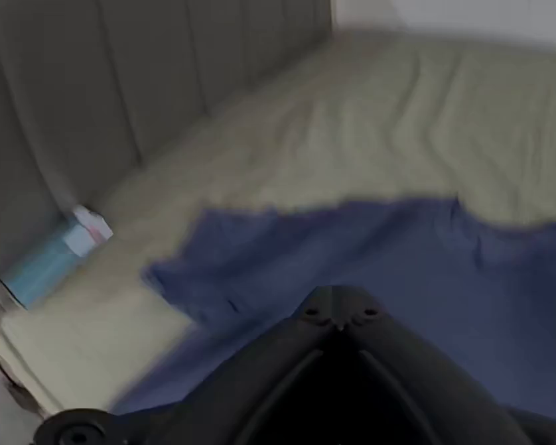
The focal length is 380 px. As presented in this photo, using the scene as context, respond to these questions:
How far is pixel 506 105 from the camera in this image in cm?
54.8

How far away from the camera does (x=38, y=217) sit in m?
0.44

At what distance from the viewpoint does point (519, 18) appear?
0.79m

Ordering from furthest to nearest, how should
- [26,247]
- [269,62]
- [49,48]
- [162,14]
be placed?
[269,62] > [162,14] > [26,247] > [49,48]

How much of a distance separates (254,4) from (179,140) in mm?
331

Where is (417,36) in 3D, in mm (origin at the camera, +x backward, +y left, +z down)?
(-843, -357, -478)

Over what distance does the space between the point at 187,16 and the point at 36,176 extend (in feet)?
1.13

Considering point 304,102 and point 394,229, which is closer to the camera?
point 394,229

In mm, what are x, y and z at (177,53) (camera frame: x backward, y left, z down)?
(-558, 171, -264)

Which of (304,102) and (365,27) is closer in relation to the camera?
(304,102)

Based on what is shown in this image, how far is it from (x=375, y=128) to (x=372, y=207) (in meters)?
0.18

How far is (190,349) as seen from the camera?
338 millimetres

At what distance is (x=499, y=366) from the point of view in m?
0.27

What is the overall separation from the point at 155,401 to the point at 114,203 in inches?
11.71

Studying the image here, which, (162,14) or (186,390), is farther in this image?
(162,14)

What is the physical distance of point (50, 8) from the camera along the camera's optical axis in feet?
1.16

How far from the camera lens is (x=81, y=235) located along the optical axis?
1.509 ft

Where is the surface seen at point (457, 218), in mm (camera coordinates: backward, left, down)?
(-395, -200, 2)

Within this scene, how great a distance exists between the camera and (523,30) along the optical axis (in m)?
0.81

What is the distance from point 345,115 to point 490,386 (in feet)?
1.51

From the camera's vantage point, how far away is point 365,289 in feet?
1.17

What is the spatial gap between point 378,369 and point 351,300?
2.8 cm

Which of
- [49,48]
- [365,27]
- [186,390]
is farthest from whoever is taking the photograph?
[365,27]
